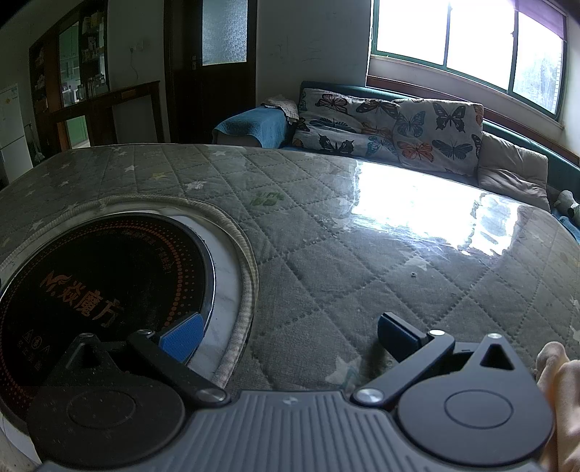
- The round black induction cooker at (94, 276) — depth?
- 180 millimetres
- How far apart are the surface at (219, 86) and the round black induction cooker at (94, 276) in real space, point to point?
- 2280 millimetres
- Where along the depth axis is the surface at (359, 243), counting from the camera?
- 217 millimetres
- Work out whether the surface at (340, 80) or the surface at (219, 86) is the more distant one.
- the surface at (219, 86)
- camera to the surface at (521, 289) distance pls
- 175 millimetres
